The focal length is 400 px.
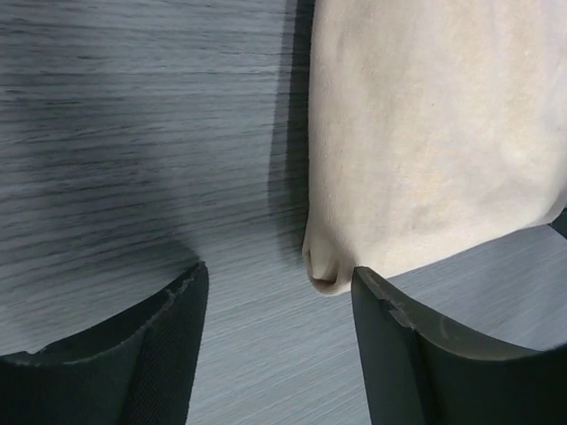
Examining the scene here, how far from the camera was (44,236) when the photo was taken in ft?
0.380

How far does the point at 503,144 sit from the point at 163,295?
19.1cm

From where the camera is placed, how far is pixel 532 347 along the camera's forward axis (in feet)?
1.425

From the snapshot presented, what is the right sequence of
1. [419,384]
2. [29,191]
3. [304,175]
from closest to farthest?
[419,384]
[29,191]
[304,175]

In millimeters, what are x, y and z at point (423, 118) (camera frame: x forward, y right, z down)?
(167, 59, -40)

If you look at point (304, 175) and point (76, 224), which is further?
point (304, 175)

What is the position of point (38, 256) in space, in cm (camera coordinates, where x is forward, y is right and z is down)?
(11.7, -7.2, 1.3)

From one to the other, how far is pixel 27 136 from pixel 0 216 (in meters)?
0.023

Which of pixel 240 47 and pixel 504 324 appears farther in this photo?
pixel 504 324

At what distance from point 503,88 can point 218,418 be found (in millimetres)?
212

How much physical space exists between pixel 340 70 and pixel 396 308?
8.3 centimetres

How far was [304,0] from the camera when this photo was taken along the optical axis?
0.427 ft

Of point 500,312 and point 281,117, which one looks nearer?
point 281,117

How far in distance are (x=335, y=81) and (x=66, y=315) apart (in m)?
0.119

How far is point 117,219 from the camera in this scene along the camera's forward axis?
0.412 feet

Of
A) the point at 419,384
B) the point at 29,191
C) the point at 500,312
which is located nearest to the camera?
the point at 419,384

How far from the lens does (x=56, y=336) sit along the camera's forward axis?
0.130m

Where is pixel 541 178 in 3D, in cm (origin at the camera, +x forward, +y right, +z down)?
(24.5, 16.1, -2.2)

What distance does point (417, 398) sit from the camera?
0.250 feet

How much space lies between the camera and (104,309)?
0.444ft

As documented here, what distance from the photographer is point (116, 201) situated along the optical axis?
4.85 inches

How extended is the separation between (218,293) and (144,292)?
3.0cm

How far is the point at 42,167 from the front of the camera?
10.9cm
